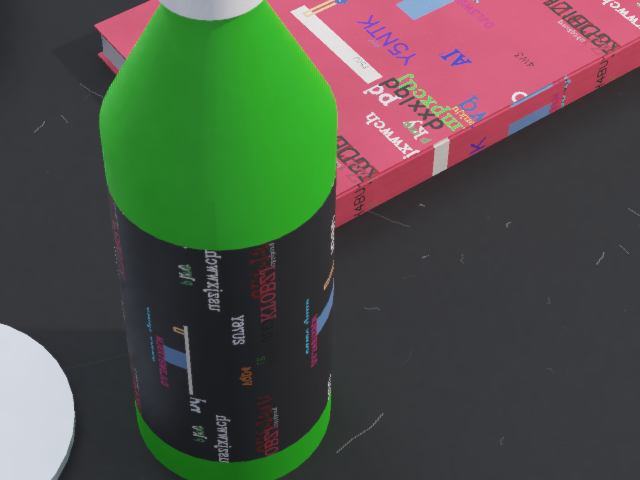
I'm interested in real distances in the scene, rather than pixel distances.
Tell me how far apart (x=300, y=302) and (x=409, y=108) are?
172 millimetres

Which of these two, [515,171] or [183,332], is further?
[515,171]

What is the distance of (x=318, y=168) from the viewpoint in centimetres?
43.6

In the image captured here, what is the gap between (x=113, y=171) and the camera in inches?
17.23

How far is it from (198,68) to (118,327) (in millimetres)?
180

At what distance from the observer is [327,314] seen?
493 mm

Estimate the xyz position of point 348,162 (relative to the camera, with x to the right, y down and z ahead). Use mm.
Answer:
(11, -29, 602)

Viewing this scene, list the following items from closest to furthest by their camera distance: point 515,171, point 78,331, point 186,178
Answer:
point 186,178 → point 78,331 → point 515,171

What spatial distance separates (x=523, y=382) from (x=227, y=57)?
7.77 inches

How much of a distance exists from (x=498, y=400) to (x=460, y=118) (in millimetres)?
122

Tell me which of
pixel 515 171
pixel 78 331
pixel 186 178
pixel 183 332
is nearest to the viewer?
pixel 186 178

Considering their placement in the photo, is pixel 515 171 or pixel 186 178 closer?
pixel 186 178

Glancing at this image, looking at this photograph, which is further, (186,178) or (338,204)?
(338,204)

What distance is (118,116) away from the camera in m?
0.431

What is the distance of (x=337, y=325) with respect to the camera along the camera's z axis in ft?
1.874

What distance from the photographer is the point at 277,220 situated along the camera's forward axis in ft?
1.430

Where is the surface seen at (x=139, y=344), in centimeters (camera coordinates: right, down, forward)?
(-5.5, 3.2, 49.0)

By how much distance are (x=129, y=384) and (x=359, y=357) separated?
0.262 feet

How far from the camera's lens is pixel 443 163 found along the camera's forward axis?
61.9cm

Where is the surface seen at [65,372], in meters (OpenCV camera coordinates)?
(-0.088, 0.046, 0.556)

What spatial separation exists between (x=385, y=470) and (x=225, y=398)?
7.1 cm

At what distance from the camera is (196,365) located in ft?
1.569

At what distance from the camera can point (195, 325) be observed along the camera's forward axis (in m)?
0.464
